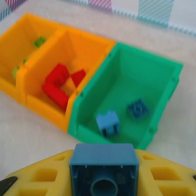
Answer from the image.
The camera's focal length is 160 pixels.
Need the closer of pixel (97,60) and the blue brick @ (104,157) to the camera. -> blue brick @ (104,157)
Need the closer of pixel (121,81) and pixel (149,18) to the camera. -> pixel (121,81)
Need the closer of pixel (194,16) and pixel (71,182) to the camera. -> pixel (71,182)
